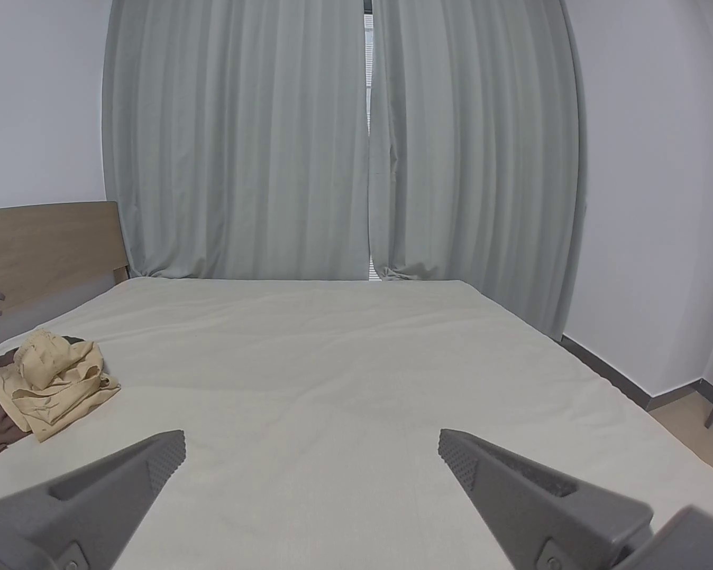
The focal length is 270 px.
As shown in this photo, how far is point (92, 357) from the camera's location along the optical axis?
1.482 ft

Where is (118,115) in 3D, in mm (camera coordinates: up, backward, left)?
(981, -1028, 1277)

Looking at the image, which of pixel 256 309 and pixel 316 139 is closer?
pixel 256 309

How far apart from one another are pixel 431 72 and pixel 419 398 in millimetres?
1481

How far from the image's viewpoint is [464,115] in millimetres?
1306

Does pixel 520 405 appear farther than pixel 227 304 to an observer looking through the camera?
No

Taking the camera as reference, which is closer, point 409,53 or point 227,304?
point 227,304

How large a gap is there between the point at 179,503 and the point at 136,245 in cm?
156.4

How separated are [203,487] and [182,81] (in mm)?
1754

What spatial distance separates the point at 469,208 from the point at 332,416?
134.1 centimetres

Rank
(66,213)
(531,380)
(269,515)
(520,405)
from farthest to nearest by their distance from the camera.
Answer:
1. (66,213)
2. (531,380)
3. (520,405)
4. (269,515)

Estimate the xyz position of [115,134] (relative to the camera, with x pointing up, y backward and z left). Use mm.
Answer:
(872, -1049, 1302)

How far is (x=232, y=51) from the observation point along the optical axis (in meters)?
1.075

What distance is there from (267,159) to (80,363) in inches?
47.53

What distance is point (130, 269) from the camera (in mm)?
1292

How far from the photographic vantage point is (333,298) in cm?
116.3

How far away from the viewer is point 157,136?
1151 mm

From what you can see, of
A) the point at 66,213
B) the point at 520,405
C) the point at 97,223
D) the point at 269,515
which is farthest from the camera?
the point at 97,223

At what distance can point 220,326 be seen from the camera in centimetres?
81.5

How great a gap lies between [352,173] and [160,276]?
1233mm

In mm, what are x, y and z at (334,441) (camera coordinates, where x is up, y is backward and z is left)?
(-260, -416, 30)

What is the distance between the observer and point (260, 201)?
4.397ft

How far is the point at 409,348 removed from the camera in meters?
0.760
